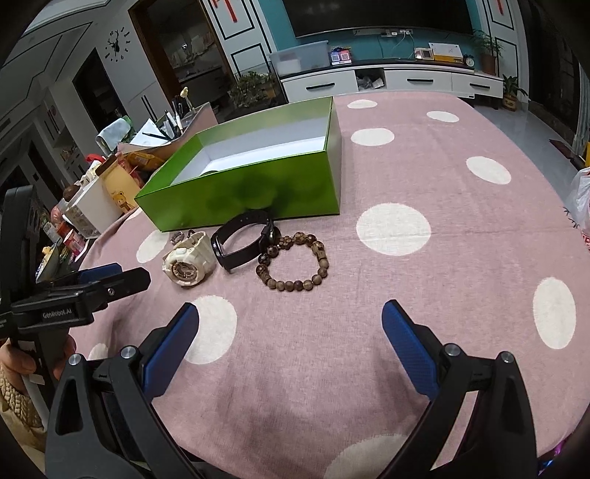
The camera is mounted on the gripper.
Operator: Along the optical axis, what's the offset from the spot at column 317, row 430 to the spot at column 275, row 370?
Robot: The spot at column 275, row 370 is farther by 1.5 inches.
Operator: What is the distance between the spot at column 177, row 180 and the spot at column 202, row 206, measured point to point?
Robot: Roughly 5.9 inches in a straight line.
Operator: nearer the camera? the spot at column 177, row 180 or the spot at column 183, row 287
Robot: I'd say the spot at column 183, row 287.
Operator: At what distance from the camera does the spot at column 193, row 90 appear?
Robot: That's 100.2 inches.
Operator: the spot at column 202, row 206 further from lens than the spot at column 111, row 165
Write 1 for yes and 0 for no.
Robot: 0
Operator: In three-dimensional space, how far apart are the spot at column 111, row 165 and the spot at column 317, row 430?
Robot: 22.0 inches
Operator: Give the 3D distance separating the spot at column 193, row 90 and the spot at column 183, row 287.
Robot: Estimated: 136.5 inches.
